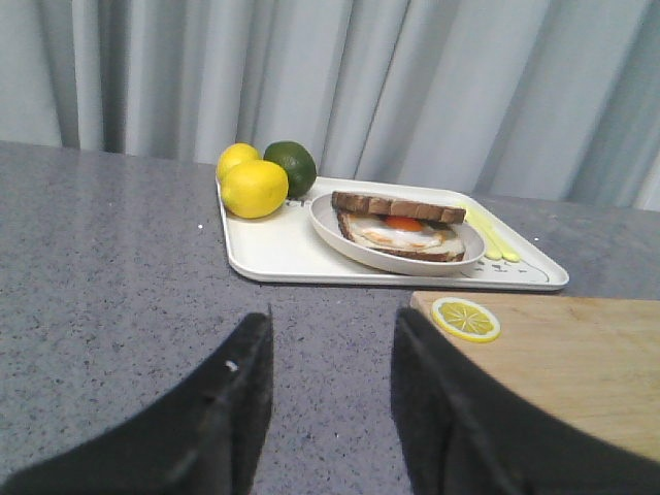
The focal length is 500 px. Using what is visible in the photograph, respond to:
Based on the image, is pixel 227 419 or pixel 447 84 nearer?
pixel 227 419

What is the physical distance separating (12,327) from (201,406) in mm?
334

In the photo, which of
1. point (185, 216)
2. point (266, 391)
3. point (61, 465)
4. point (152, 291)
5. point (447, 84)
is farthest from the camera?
point (447, 84)

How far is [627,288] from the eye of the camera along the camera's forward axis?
0.591 m

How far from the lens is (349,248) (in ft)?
1.606

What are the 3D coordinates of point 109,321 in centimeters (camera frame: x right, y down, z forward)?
(-16.0, 7.0, 36.8)

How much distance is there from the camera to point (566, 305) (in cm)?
49.3

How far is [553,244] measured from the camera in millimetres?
670

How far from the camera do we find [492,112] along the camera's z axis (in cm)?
80.5

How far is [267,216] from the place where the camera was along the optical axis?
58.3 centimetres

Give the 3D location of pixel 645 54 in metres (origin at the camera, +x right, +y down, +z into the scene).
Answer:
(0.506, -0.274, 0.820)

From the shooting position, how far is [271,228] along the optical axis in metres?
0.555

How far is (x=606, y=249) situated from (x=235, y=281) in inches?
20.47

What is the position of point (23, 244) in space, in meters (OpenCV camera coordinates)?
(-0.264, 0.017, 0.438)

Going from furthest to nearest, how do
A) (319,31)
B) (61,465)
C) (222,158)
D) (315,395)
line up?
1. (319,31)
2. (222,158)
3. (315,395)
4. (61,465)

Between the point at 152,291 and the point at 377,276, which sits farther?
the point at 377,276

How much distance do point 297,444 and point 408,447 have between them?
0.218m

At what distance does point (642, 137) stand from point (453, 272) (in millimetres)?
599

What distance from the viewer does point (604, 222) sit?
2.597 ft

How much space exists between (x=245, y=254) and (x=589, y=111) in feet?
2.154

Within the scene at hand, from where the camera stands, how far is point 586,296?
554 mm

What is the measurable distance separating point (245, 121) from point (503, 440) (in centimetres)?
70.0

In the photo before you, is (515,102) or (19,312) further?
(515,102)
